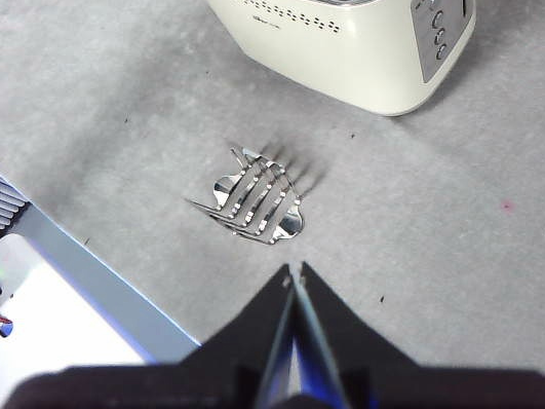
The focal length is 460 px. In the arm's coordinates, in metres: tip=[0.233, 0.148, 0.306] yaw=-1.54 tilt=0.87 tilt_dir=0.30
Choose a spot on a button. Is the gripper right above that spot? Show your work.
Button: pixel (436, 23)
Going straight down, the gripper lands at: (400, 377)
Offset right in the image ≈ 0.062 m
Offset up in the image ≈ 0.247 m
Image right, in the arm's axes = (cos(yaw), sin(yaw)) = (cos(-1.54), sin(-1.54)) = (0.031, -1.000)
Image up, in the arm's axes = (-sin(yaw), cos(yaw)) = (1.000, 0.031)
Move = offset right · image right + offset up · image up = 0.062 · (0.031, -1.000) + 0.247 · (1.000, 0.031) = (0.249, -0.054) m
Goal = tip + move = (0.233, 0.148) + (0.249, -0.054) = (0.482, 0.094) m
Distance to move = √(0.249² + (-0.054)²) = 0.255 m
Lined up (within 0.02 m)? 0.255 ≥ 0.02, so no
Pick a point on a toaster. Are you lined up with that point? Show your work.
Toaster: pixel (365, 22)
Going straight down, the gripper lands at: (400, 377)
Offset right in the image ≈ 0.012 m, ignoring height (the point only appears left of the landing spot because of the viewpoint)
Offset up in the image ≈ 0.219 m
Image right, in the arm's axes = (cos(yaw), sin(yaw)) = (cos(-1.54), sin(-1.54)) = (0.031, -1.000)
Image up, in the arm's axes = (-sin(yaw), cos(yaw)) = (1.000, 0.031)
Move = offset right · image right + offset up · image up = 0.012 · (0.031, -1.000) + 0.219 · (1.000, 0.031) = (0.219, -0.005) m
Goal = tip + move = (0.233, 0.148) + (0.219, -0.005) = (0.452, 0.143) m
Distance to move = √(0.219² + (-0.005)²) = 0.219 m
Lined up (within 0.02 m)? 0.219 ≥ 0.02, so no
